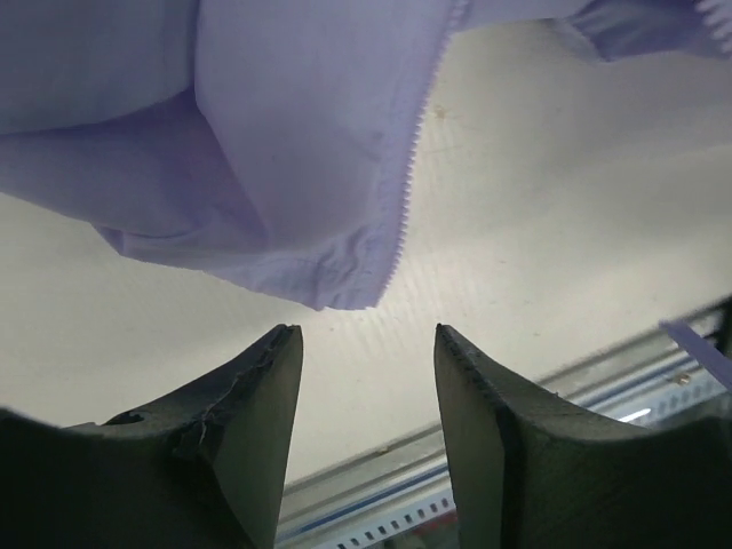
From the camera's point of view, which is nearer: the spot at pixel (285, 331) or the spot at pixel (149, 390)? Answer: the spot at pixel (285, 331)
What's the depth of the spot at pixel (294, 286) in this frame in mm? Answer: approx. 199 millimetres
quick check: the spot at pixel (397, 492) or the spot at pixel (23, 485) closer to cam? Answer: the spot at pixel (23, 485)
distance from camera to the spot at pixel (5, 361) in mm? Answer: approx. 184 millimetres
